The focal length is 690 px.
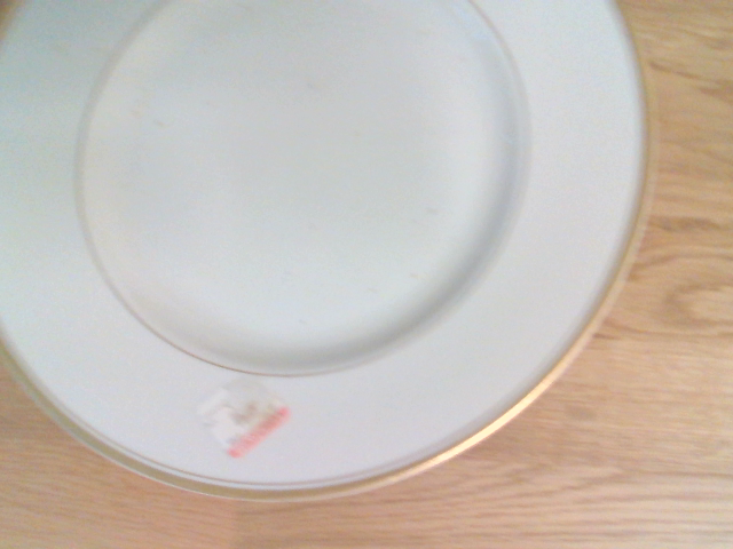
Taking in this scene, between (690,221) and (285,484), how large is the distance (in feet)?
0.608

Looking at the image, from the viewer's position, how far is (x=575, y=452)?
269 mm

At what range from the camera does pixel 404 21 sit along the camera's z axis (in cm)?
27.0

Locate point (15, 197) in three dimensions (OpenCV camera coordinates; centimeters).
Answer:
(-13.4, -2.7, 26.6)

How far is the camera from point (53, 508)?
27.1cm

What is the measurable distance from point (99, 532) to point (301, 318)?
0.114 meters

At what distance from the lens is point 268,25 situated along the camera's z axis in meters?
0.271

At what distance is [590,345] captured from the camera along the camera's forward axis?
10.64 inches

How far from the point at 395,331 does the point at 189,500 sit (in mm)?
103

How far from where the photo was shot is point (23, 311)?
26.1 centimetres

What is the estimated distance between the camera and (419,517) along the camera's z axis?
0.884 ft

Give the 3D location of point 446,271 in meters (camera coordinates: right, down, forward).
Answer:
(0.030, 0.001, 0.268)

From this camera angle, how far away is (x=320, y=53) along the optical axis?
27.1cm

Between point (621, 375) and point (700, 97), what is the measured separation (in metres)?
0.113

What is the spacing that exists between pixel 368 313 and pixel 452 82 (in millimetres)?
95

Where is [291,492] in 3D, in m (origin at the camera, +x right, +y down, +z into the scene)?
(-0.029, 0.084, 0.262)

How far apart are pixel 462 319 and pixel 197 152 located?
121 millimetres

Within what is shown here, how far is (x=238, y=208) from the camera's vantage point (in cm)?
27.0
